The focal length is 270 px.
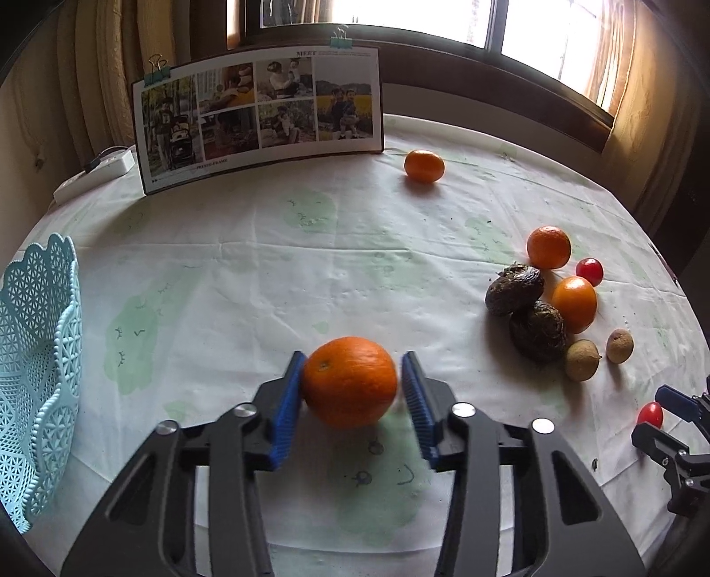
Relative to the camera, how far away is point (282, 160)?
278 mm

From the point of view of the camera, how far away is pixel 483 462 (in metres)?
0.053

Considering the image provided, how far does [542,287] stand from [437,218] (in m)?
0.113

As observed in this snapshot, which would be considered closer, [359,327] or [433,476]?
[433,476]

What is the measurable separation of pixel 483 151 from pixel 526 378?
369 mm

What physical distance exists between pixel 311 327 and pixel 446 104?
699mm

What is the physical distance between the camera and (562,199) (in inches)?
11.70

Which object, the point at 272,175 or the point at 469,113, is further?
the point at 469,113

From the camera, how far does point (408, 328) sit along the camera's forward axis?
14.7 cm

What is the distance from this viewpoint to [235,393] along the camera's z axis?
116mm

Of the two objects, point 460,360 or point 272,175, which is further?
point 272,175

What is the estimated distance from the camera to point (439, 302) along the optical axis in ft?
0.524

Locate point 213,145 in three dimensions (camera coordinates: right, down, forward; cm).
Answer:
(-15.2, -16.0, 24.1)

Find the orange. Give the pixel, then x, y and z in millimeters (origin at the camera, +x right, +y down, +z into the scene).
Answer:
(349, 381), at (-1, 32, 93)

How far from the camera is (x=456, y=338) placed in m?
0.144

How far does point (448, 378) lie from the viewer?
0.418ft

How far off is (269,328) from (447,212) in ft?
0.590

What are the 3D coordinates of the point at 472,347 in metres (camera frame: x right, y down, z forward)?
(0.067, 0.032, 0.141)
